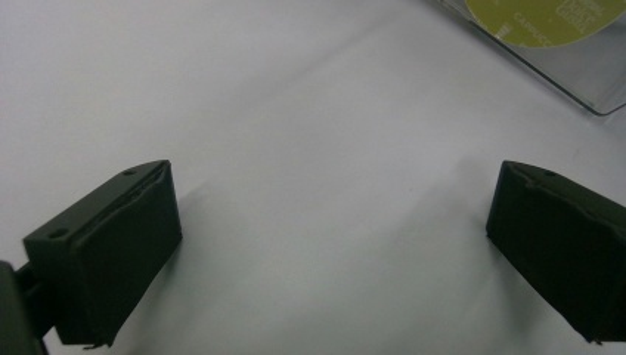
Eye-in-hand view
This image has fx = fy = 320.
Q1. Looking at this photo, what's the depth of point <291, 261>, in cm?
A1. 9 cm

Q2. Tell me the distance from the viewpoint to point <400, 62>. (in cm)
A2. 12 cm

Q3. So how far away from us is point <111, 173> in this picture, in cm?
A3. 10 cm

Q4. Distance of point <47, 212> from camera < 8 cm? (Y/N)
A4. N

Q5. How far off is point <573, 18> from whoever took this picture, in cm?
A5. 10 cm

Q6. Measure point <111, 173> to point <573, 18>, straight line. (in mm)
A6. 153 mm

